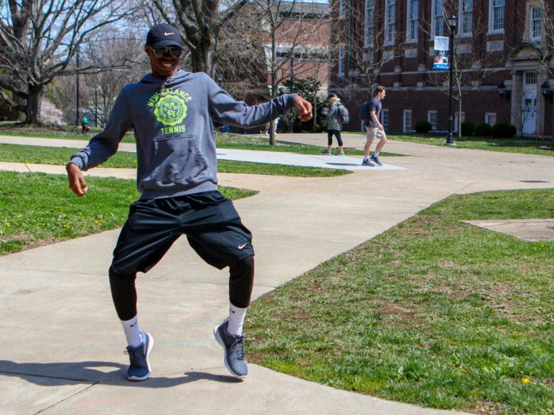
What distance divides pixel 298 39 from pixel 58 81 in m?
35.9

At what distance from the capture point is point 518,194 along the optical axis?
42.7ft

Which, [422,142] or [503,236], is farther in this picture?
[422,142]

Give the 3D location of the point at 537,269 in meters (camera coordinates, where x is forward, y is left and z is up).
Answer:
(6.97, -2.23, -0.53)

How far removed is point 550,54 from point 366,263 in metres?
27.6

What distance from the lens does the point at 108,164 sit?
15949 mm

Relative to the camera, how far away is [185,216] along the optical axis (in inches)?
167

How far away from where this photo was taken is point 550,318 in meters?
5.34

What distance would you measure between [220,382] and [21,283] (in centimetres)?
283

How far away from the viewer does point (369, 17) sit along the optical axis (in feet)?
163

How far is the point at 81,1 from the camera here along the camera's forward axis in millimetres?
34233

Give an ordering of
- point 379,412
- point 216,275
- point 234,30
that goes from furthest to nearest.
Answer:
point 234,30 > point 216,275 > point 379,412

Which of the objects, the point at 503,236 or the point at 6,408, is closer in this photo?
the point at 6,408

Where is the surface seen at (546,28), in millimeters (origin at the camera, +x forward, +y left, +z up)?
(33629, -11118, 7379)

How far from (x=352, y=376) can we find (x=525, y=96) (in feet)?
118

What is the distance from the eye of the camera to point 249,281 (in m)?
4.37

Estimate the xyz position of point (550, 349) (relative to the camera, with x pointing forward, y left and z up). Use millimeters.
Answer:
(4615, -1545, -805)

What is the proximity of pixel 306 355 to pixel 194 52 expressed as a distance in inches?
981

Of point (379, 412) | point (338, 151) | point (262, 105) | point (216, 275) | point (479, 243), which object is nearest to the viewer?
point (379, 412)

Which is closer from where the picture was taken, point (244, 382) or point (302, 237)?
point (244, 382)

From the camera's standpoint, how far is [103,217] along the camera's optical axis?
9.57 metres

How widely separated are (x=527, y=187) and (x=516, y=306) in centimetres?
954

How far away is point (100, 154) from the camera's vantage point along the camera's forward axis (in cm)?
453
